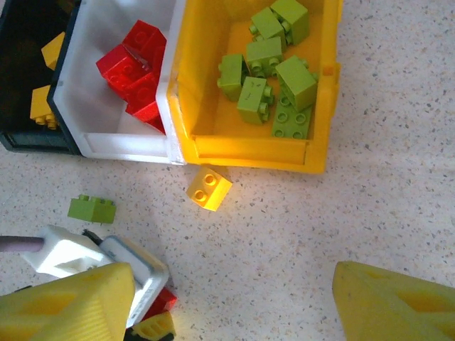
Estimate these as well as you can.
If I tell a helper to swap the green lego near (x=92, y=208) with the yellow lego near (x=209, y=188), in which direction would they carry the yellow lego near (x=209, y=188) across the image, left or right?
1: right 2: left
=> 2
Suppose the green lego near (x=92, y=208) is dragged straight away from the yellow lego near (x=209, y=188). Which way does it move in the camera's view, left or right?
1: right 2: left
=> 2
